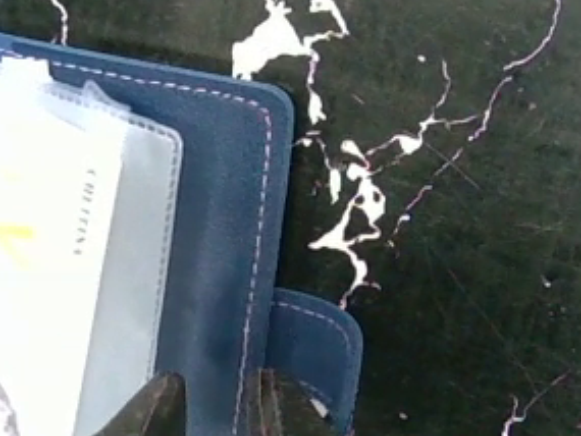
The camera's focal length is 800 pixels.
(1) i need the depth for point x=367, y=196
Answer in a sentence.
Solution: The distance between the lens and point x=367, y=196 is 6.0 inches.
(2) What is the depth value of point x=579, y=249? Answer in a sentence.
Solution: Measured from the camera, point x=579, y=249 is 5.6 inches away.
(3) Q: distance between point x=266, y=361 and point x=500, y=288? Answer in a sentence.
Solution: In the real scene, point x=266, y=361 and point x=500, y=288 are separated by 2.0 inches, point to point.
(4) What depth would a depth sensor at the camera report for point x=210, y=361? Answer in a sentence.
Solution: Measured from the camera, point x=210, y=361 is 6.6 inches away.
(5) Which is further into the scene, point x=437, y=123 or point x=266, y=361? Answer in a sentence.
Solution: Seen from the camera, of point x=437, y=123 and point x=266, y=361 the further one is point x=266, y=361.
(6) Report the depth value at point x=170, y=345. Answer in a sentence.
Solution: In camera coordinates, point x=170, y=345 has a depth of 6.6 inches.
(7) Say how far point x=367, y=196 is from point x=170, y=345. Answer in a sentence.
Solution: The vector from point x=367, y=196 to point x=170, y=345 has a length of 2.1 inches.
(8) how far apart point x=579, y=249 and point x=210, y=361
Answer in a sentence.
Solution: distance from point x=579, y=249 to point x=210, y=361 is roughly 3.0 inches
